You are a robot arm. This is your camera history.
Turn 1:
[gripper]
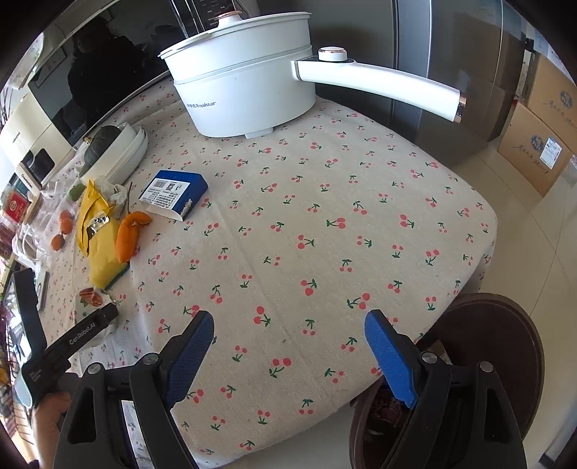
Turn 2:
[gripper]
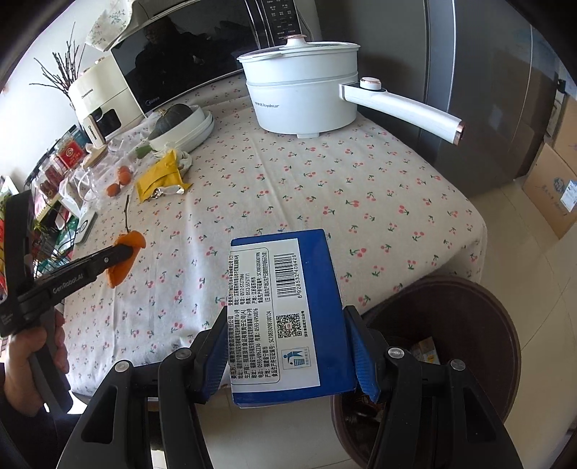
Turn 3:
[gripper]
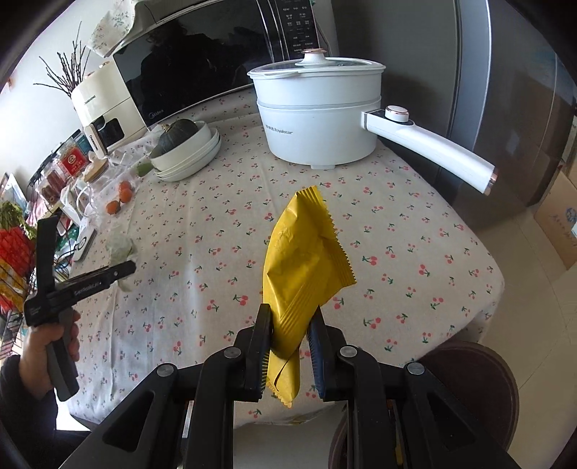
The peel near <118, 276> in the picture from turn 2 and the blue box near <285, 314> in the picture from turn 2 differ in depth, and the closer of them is the blue box.
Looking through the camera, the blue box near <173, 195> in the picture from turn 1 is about 0.229 m away.
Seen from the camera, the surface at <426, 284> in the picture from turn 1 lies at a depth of 0.157 m.
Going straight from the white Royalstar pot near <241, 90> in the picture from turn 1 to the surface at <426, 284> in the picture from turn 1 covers 0.297 m.
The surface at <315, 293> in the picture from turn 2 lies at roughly 0.108 m from the camera.
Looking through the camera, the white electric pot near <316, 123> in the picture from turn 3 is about 0.286 m away.
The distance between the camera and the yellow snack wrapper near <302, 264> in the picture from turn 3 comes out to 0.110 m.
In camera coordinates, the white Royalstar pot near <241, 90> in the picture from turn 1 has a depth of 0.221 m.
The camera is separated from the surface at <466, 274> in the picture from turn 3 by 0.208 m.
